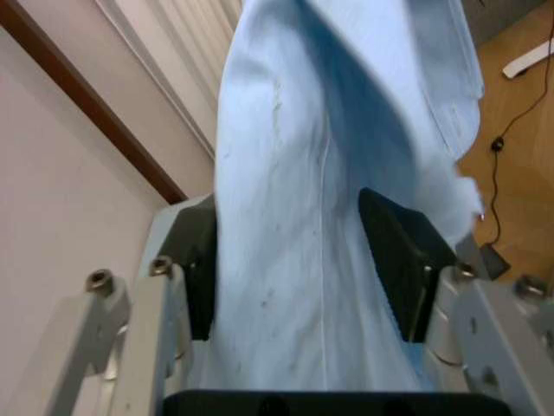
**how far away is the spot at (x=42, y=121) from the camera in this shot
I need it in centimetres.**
56.7 centimetres, roughly.

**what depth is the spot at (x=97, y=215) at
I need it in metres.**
It's roughly 0.593 metres from the lens.

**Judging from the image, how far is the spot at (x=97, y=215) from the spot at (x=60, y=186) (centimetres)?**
It's about 7.8 centimetres.

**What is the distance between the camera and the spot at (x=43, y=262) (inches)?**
18.6 inches or so.

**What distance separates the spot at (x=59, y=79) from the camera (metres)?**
Estimated at 0.640 metres.

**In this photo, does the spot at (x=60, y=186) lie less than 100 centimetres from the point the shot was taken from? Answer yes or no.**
yes

